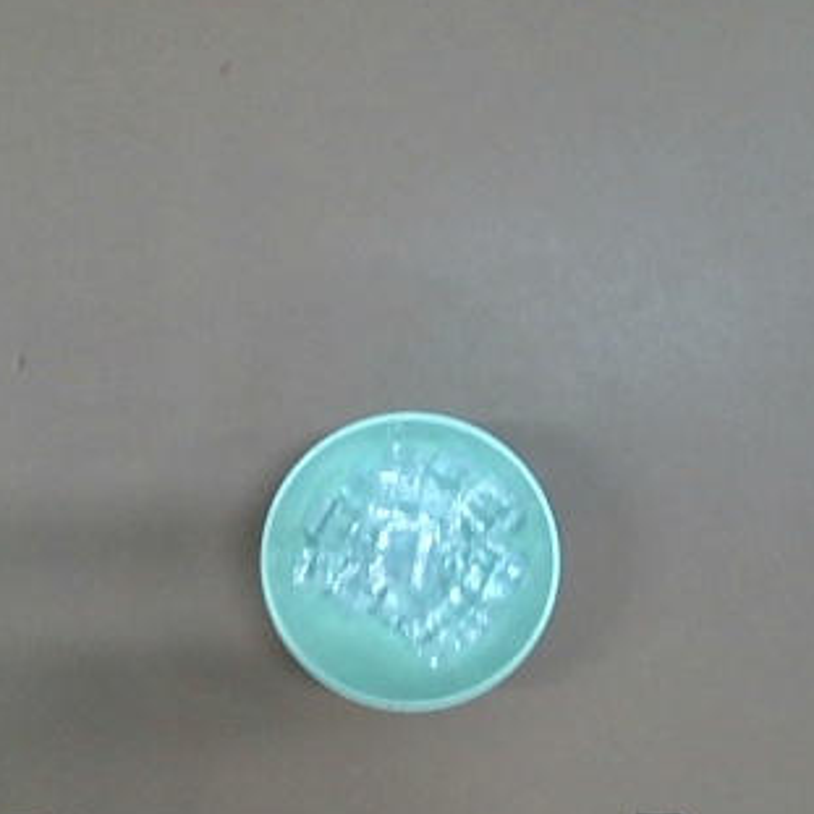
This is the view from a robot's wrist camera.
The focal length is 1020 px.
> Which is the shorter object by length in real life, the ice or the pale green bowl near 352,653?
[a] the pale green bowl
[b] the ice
b
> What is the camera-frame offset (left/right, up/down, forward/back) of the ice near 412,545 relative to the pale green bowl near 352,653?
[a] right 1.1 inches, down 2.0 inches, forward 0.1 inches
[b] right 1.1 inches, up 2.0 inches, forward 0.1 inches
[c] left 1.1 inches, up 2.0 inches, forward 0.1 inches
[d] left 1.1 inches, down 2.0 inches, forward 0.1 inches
b
